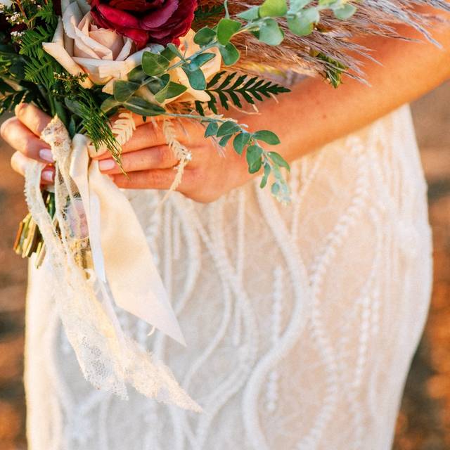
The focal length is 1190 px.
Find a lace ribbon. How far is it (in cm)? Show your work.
Location: (105, 272)
Opposite edges: (50, 122), (150, 396)
Apparent size = sqrt((150 - 50)^2 + (396 - 122)^2) = 292 px
Actual size ≈ 23.9 cm
Distance = focal length * actual size / apparent size = 1190 * 23.9 / 292 = 97.4 cm
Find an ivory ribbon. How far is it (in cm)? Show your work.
Location: (121, 246)
Opposite edges: (73, 138), (181, 343)
Apparent size = sqrt((181 - 73)^2 + (343 - 138)^2) = 232 px
Actual size ≈ 19.3 cm
Distance = focal length * actual size / apparent size = 1190 * 19.3 / 232 = 99.0 cm
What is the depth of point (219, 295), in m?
1.086
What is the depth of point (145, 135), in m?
0.971
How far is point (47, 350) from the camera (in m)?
1.092
